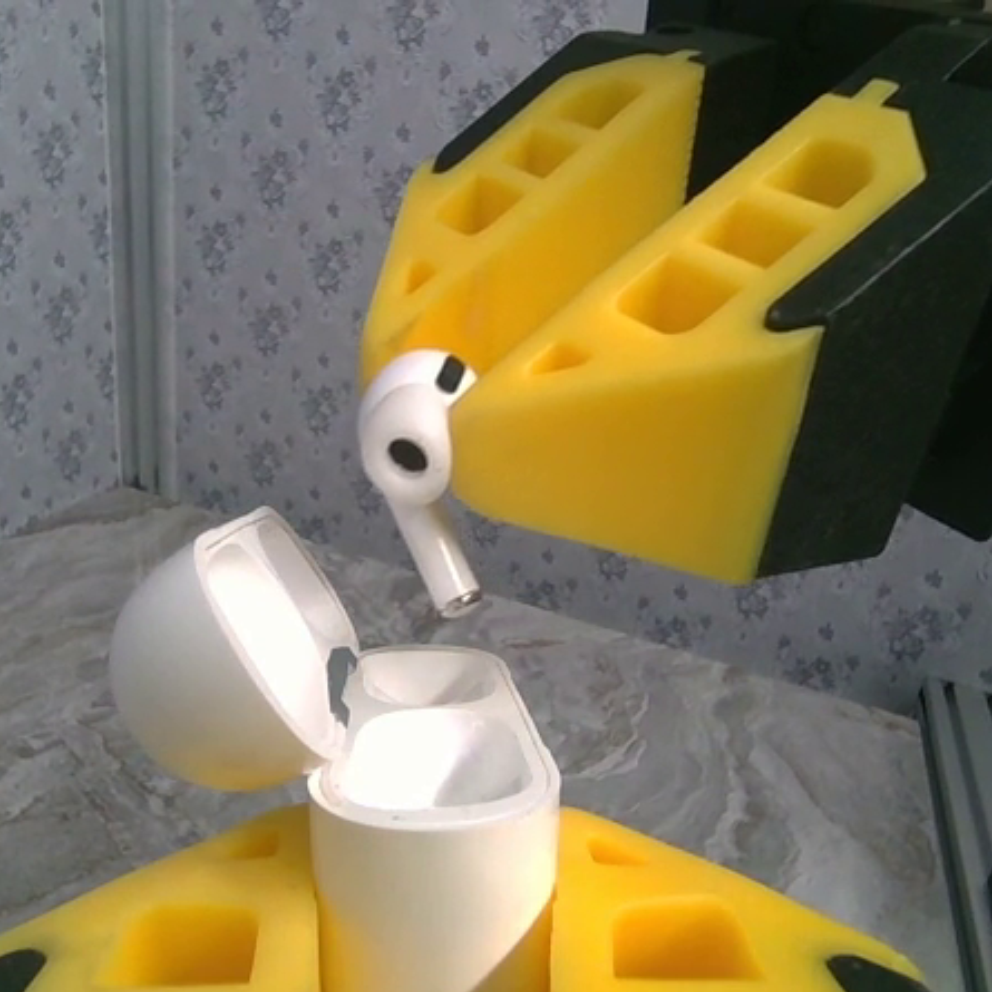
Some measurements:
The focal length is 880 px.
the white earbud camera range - 98 millimetres
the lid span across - 20 millimetres
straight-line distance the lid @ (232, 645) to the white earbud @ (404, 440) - 40 millimetres
